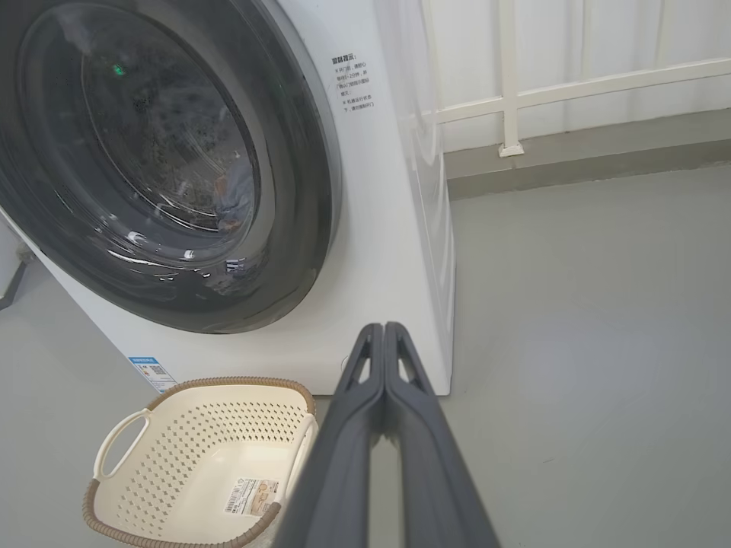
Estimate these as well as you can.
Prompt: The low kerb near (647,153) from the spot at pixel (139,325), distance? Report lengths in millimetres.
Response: About 1233 mm.

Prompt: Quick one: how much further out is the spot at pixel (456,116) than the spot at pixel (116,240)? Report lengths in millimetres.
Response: About 546 mm.

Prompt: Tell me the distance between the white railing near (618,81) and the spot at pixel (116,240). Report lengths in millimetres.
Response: About 1178 mm.

